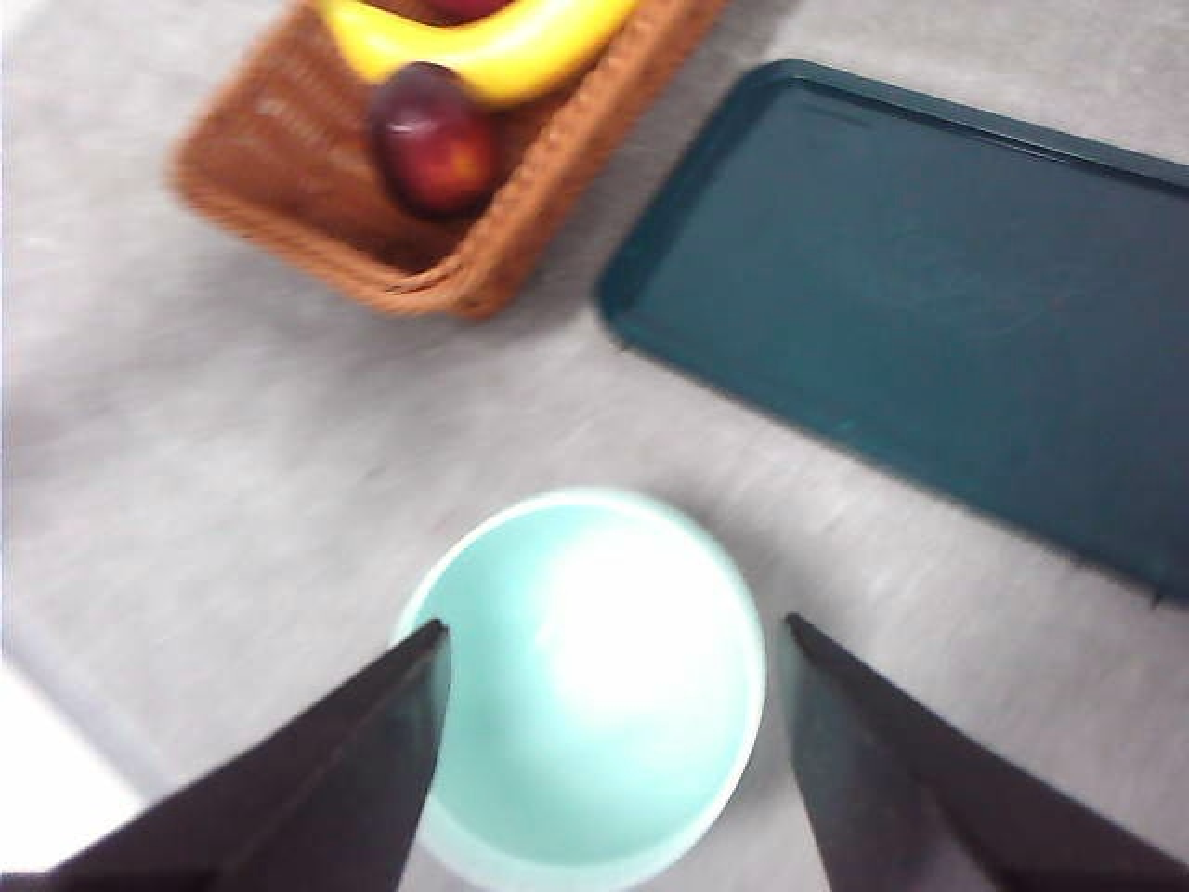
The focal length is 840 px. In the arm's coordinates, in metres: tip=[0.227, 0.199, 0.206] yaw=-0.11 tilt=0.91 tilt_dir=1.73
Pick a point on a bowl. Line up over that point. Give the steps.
Bowl: at (586, 688)
Where the gripper would land: (783, 786)
Gap right in the picture: about -0.069 m
Gap up in the picture: about 0.035 m
Picture right, in the arm's axes = (cos(yaw), sin(yaw)) = (cos(-0.11), sin(-0.11)) = (0.994, -0.110)
Picture up, in the arm's axes = (-sin(yaw), cos(yaw)) = (0.110, 0.994)
Move = gap right * picture right + gap up * picture up = -0.069 * (0.994, -0.110) + 0.035 * (0.110, 0.994) = (-0.065, 0.042) m
Goal = tip + move = (0.227, 0.199) + (-0.065, 0.042) = (0.162, 0.241) m
Length of the move = sqrt((-0.065)^2 + 0.042^2) = 0.077 m
Lined up to begin with (within 0.02 m)? 0.077 >= 0.02, so no
